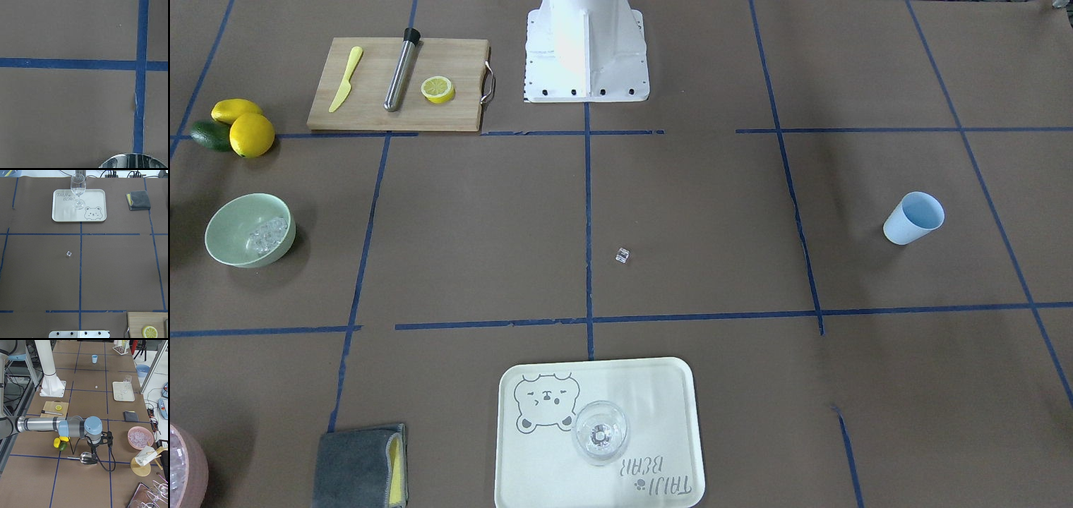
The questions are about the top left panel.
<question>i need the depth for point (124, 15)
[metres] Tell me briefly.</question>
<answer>About 0.390 meters.</answer>
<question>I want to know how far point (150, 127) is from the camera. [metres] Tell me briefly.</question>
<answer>Close to 0.373 meters.</answer>
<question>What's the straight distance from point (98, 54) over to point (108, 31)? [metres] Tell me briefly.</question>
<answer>That's roughly 0.026 meters.</answer>
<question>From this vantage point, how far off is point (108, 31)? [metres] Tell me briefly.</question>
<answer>The camera is 0.390 meters from point (108, 31).</answer>
